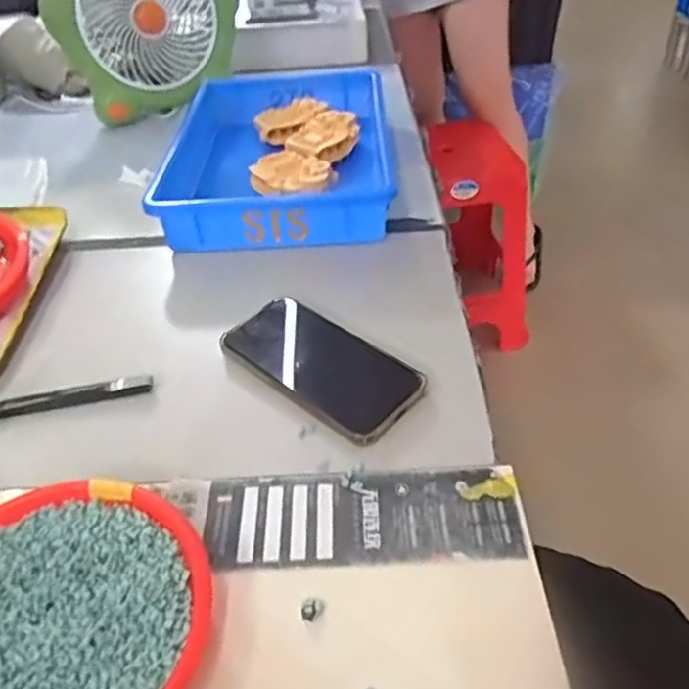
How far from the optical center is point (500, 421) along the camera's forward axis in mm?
1933

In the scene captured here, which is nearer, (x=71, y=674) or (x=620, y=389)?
(x=71, y=674)

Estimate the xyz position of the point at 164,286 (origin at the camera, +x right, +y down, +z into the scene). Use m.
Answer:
(-0.172, -0.056, 0.616)

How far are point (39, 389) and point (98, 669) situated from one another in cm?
25.4

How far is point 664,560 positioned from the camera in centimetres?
176.6

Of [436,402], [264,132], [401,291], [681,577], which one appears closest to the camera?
[436,402]

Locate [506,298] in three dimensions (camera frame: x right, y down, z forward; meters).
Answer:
(0.426, -0.120, 1.691)

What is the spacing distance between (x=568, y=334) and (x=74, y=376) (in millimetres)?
1678

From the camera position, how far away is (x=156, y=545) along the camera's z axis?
0.391 m

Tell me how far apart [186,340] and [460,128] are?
50.12 inches

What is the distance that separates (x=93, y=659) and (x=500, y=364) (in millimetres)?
1699

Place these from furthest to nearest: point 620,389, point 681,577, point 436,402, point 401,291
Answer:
1. point 620,389
2. point 681,577
3. point 401,291
4. point 436,402

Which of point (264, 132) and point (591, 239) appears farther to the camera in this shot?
point (591, 239)

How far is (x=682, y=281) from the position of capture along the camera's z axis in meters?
1.933

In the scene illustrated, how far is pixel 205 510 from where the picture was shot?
43.0cm

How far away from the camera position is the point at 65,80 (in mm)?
1040

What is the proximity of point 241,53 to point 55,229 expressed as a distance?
0.554 metres

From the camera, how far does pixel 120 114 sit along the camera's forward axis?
0.915 meters

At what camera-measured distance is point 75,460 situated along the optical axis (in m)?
0.469

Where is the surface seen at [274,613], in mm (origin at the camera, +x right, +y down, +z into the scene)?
(-40, 154, 369)

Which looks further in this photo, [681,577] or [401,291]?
[681,577]

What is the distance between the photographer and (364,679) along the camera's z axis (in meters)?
0.344

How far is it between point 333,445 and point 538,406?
5.263ft
